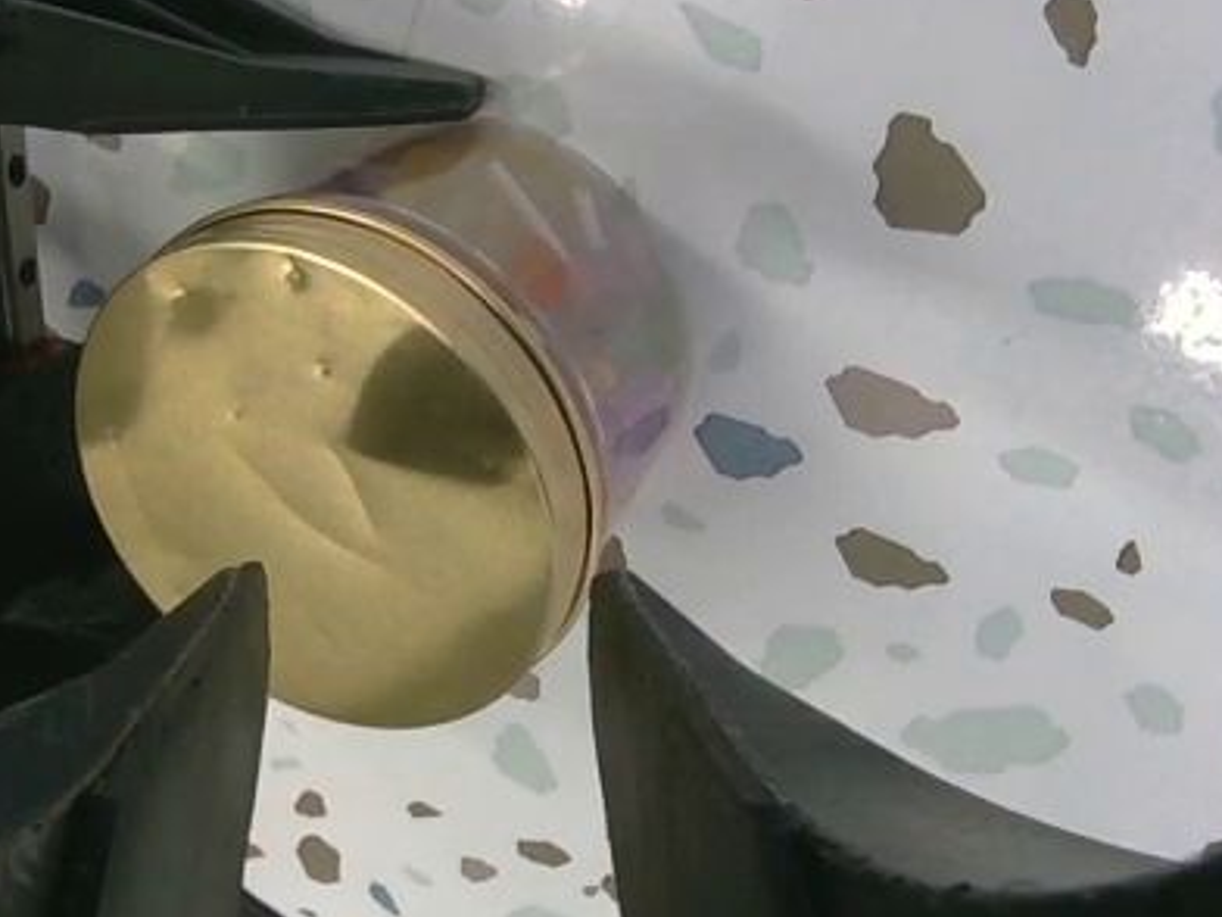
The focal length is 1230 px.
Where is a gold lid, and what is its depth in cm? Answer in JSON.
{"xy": [310, 400], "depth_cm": 16.9}
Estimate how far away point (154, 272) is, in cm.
17.2
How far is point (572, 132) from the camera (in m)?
0.21
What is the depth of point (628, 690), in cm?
11.7
